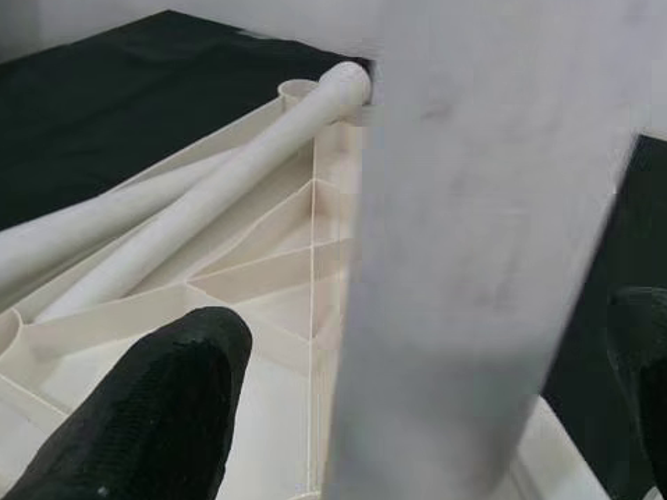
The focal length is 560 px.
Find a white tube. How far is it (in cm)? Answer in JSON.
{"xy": [346, 87], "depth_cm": 54.7}
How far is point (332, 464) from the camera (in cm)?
7.7
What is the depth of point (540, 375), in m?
0.073
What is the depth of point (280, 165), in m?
0.480
